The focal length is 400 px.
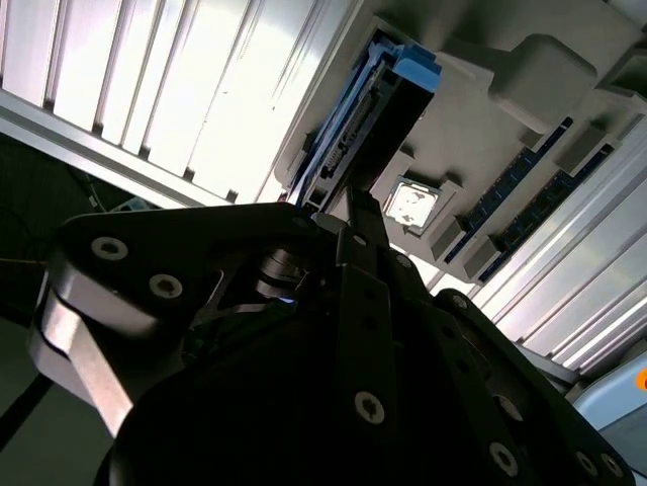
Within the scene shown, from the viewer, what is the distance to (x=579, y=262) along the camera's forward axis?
356 millimetres

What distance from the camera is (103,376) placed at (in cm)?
6.9

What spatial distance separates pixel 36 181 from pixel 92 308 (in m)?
1.47

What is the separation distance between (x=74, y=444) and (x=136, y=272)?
1.81 m

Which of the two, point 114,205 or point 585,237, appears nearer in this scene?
point 585,237

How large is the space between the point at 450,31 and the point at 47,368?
0.942 feet

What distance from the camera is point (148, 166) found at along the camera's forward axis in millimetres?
334

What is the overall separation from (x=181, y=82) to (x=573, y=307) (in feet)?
1.31

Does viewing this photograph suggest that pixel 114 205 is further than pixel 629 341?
Yes

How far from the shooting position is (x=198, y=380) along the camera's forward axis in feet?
0.21

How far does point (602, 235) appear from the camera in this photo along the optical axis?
34.2 cm

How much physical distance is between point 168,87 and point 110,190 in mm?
1088

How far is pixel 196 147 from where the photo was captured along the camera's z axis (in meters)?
0.32

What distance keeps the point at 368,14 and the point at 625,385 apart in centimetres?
40.9

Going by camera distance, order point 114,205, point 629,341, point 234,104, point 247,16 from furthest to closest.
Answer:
point 114,205
point 629,341
point 234,104
point 247,16

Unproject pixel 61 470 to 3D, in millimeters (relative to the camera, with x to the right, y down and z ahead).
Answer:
(-925, 810, 1401)

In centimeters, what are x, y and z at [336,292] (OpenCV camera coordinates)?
(0.3, 1.2, 9.3)

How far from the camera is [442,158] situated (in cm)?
30.9

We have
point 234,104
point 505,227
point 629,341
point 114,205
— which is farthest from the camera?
point 114,205

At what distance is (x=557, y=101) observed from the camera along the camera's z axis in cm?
15.4

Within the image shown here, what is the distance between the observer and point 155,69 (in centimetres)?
29.6

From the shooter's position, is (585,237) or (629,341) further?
(629,341)

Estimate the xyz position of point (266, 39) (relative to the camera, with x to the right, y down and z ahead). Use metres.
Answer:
(-0.040, -0.142, 0.282)
